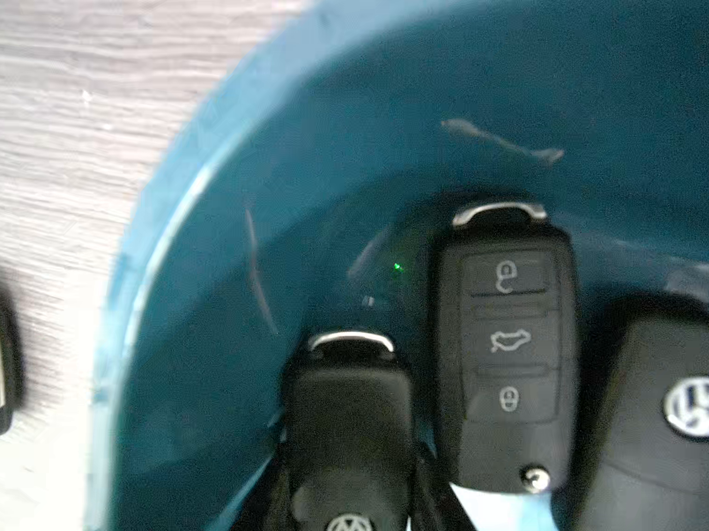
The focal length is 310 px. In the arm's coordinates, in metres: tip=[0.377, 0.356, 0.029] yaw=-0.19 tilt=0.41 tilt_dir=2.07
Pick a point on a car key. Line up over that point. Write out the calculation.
Car key: pixel (352, 431)
Spot straight below the gripper: (364, 456)
Gap right in the image ≈ 0.003 m
Gap up in the image ≈ 0.020 m
Image right, in the arm's axes = (cos(yaw), sin(yaw)) = (cos(-0.19), sin(-0.19)) = (0.982, -0.189)
Image up, in the arm's axes = (-sin(yaw), cos(yaw)) = (0.189, 0.982)
Move = gap right × image right + gap up × image up = 0.003 × (0.982, -0.189) + 0.020 × (0.189, 0.982) = (0.007, 0.019) m
Target = tip + move = (0.377, 0.356) + (0.007, 0.019) = (0.384, 0.375) m
Length of the move = √(0.007² + 0.019²) = 0.02025 m
Already lined up (within 0.02 m)? 0.02025 ≥ 0.02, so no
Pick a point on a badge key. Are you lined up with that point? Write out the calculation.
Badge key: pixel (699, 422)
Spot straight below the gripper: (364, 456)
Gap right in the image ≈ 0.073 m
Gap up in the image ≈ 0.029 m
Image right, in the arm's axes = (cos(yaw), sin(yaw)) = (cos(-0.19), sin(-0.19)) = (0.982, -0.189)
Image up, in the arm's axes = (-sin(yaw), cos(yaw)) = (0.189, 0.982)
Move = gap right × image right + gap up × image up = 0.073 × (0.982, -0.189) + 0.029 × (0.189, 0.982) = (0.077, 0.015) m
Target = tip + move = (0.377, 0.356) + (0.077, 0.015) = (0.454, 0.371) m
Length of the move = √(0.077² + 0.015²) = 0.078 m
Lined up (within 0.02 m)? 0.078 ≥ 0.02, so no
